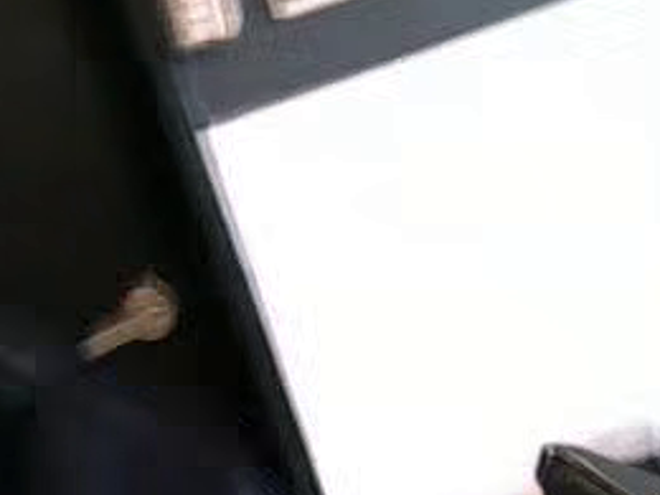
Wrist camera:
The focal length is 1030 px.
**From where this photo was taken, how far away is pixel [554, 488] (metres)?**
I'd say 0.114 m.

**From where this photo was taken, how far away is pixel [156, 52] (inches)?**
45.0 in from the camera.

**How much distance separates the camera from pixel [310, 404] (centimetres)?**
About 118.9 cm from the camera.

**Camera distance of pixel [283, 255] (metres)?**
About 1.182 m.

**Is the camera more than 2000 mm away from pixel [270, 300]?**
no

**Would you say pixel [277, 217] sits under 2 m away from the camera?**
yes

